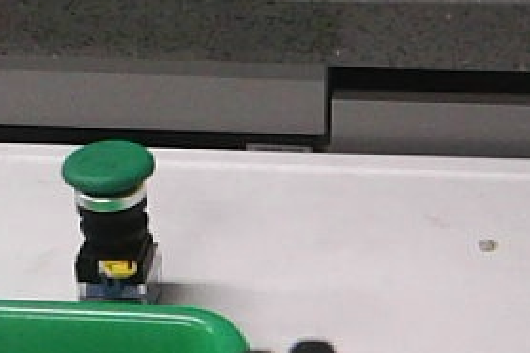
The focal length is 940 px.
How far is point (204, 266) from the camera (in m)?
0.454
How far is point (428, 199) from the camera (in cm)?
50.5
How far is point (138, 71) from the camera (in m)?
0.546
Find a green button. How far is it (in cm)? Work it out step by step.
Position in the image: (105, 168)
Endpoints: (63, 168), (153, 168)
Span in pixels = 153 - 63 = 90 px
Physical span ≈ 3.6 cm
Depth = focal length × physical span / span in pixels = 940 × 3.6 / 90 = 37.6 cm
